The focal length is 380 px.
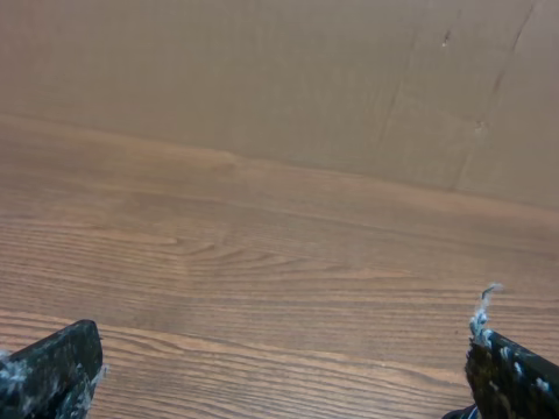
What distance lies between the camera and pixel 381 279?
0.391m

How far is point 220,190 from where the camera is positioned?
1.631 feet

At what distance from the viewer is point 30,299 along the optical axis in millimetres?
299

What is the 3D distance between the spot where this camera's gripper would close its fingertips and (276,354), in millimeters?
213

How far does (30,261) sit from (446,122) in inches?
22.18

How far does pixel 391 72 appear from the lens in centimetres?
54.5

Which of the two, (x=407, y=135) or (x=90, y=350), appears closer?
(x=90, y=350)

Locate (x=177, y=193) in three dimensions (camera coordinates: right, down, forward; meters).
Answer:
(-0.126, -0.020, 0.473)

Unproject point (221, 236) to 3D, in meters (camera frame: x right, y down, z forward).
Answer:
(-0.062, 0.030, 0.411)

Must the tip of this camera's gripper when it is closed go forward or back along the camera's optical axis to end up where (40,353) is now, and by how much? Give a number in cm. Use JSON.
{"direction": "back", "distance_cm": 2.0}

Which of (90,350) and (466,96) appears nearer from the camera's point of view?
(90,350)

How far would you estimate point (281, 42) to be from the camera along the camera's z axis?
0.530m

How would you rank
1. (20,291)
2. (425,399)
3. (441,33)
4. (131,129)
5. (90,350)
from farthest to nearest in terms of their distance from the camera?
(131,129), (441,33), (20,291), (425,399), (90,350)

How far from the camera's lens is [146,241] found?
1.256 feet

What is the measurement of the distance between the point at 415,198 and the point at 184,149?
36.3 cm

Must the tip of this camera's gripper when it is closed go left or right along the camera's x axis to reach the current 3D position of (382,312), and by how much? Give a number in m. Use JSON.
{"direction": "right", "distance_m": 0.095}

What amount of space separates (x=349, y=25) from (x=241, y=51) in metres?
0.155

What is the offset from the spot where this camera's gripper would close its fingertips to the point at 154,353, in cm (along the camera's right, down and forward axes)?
(-9.3, 7.1, 18.1)

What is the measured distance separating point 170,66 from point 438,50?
384 millimetres

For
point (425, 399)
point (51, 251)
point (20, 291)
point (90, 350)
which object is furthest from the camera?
point (51, 251)

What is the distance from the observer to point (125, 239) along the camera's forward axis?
0.381 metres

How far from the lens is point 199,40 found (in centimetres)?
53.2

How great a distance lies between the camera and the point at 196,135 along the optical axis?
1.962 ft

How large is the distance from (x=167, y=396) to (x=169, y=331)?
55 mm

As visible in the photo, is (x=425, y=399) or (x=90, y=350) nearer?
(x=90, y=350)

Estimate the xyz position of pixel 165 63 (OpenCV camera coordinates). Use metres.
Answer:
(-0.163, -0.210, 0.547)

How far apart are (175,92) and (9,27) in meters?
0.235
